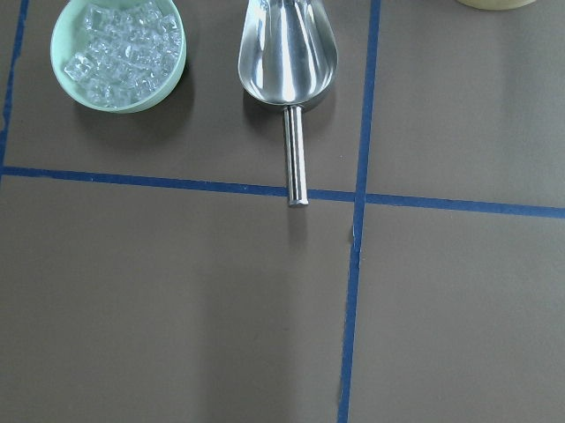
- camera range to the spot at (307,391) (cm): 40.0
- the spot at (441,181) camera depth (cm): 40.5
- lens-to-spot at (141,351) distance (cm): 42.0
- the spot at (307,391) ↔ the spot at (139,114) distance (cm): 33.8
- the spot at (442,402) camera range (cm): 38.7
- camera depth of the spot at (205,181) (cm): 42.9
